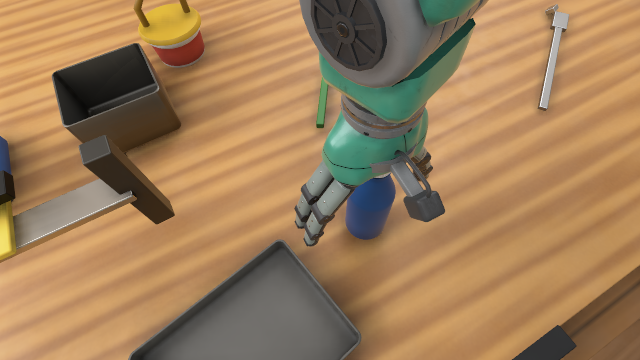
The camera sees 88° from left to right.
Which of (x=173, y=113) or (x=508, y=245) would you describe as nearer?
(x=508, y=245)

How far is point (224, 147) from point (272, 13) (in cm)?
35.7

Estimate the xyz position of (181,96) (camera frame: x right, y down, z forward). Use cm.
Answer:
(-25.4, -15.3, 61.1)

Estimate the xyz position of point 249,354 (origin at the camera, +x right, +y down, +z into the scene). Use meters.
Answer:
(-0.084, 0.208, 0.397)

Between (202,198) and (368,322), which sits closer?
(368,322)

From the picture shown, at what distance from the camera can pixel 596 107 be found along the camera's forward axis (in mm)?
567

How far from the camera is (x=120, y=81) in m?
0.587

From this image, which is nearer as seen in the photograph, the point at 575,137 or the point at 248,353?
the point at 248,353

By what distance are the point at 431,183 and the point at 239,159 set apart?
30.3cm

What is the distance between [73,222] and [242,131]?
29.2 centimetres

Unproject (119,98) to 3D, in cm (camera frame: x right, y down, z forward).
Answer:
(-36.6, -14.9, 60.8)

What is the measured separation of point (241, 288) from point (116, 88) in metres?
0.430

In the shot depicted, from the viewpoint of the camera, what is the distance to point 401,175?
250 mm

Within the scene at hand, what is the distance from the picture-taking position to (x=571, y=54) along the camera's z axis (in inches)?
24.89

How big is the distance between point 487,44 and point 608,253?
42.3 centimetres

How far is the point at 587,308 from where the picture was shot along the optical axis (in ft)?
1.535

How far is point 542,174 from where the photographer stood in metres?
0.507

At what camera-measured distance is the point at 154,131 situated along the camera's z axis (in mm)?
548

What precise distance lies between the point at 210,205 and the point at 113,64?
30.1 centimetres

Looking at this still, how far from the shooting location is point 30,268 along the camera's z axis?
0.460 metres

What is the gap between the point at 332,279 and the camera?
1.443ft

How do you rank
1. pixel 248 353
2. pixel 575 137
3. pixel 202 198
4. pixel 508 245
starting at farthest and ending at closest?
1. pixel 575 137
2. pixel 202 198
3. pixel 508 245
4. pixel 248 353

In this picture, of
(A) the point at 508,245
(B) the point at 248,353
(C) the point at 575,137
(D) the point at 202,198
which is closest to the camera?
(B) the point at 248,353
